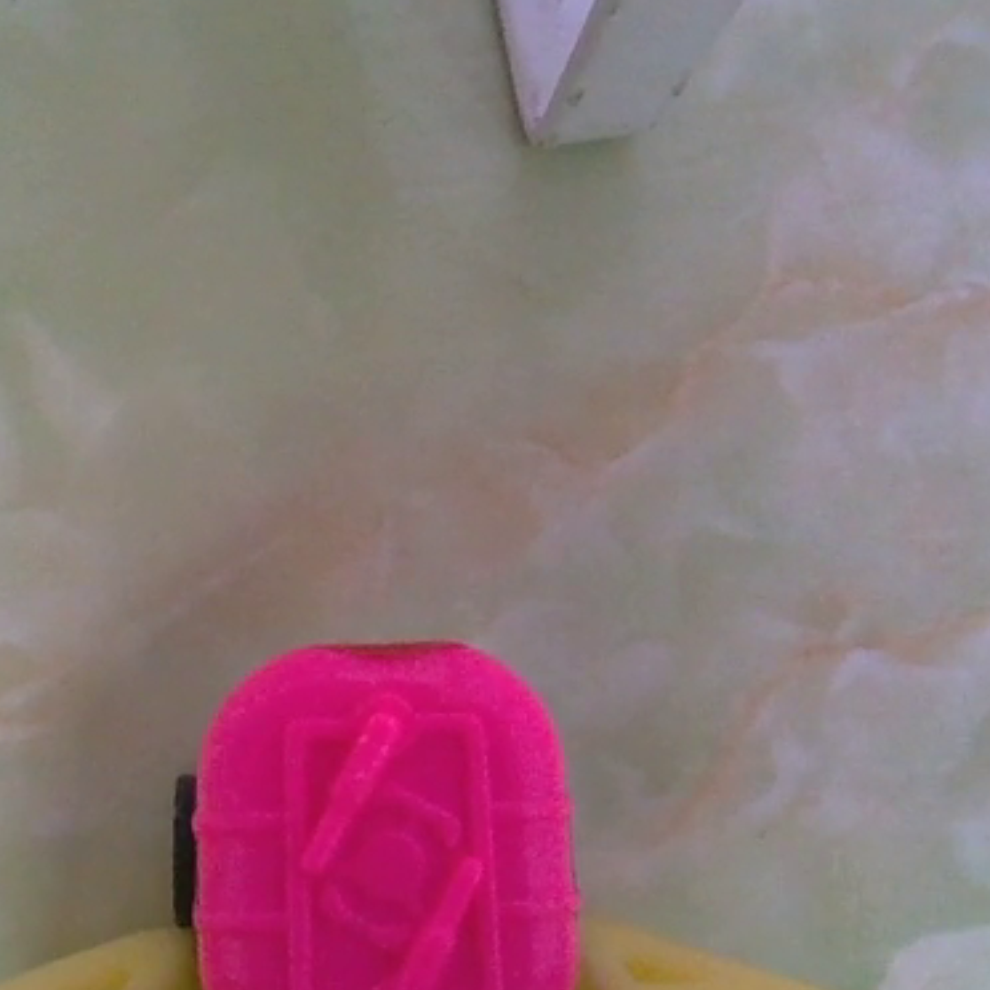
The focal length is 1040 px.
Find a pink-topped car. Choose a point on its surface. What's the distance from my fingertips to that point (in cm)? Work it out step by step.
Where the fingertips would meet: pixel (378, 971), depth ≈ 9.3 cm
Pink-topped car: pixel (384, 797), depth ≈ 6.6 cm
Ahead = object depth - fingertip depth = 6.6 - 9.3 = -2.7 cm
Right of the fingertips ≈ 0.0 cm
Down from the fingertips ≈ -2.2 cm
Total distance = sqrt(ahead^2 + right^2 + down^2) = sqrt((-2.7)^2 + 0.0^2 + (-2.2)^2) = 3.5 cm
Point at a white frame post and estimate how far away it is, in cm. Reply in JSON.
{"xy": [608, 25], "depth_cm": 8.1}
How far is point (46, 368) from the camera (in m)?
0.100
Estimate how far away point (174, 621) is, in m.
0.098
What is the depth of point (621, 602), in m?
0.101
